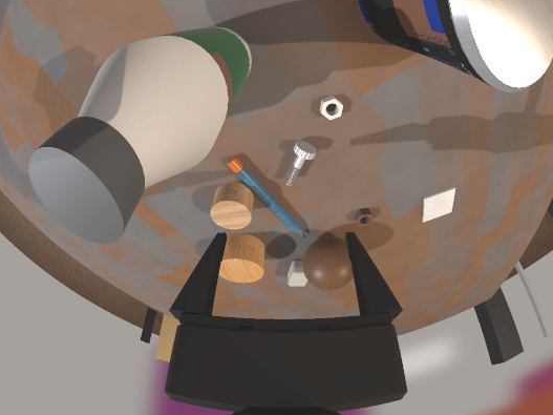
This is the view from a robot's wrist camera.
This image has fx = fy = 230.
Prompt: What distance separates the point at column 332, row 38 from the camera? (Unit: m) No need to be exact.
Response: approximately 0.13 m

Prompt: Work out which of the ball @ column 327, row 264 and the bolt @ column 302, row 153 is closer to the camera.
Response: the bolt

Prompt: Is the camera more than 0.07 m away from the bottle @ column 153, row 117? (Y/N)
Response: N

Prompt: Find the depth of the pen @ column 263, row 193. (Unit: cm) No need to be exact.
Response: approximately 23 cm

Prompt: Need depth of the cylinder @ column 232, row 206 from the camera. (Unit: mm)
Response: approximately 214 mm

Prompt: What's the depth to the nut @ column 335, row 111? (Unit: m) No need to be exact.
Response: approximately 0.17 m

